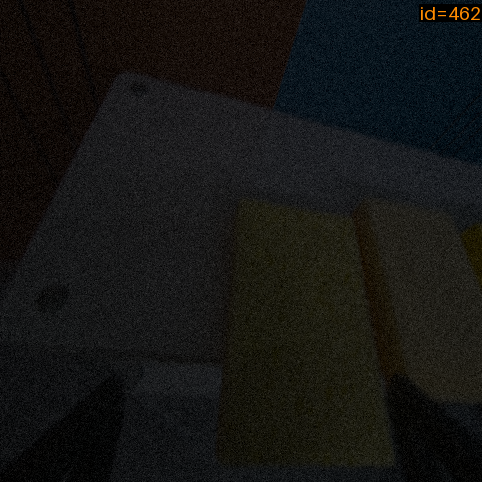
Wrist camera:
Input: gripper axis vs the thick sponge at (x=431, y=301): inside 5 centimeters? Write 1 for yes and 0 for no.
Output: 0
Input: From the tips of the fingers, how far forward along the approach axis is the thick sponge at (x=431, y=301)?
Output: 6.5 centimeters.
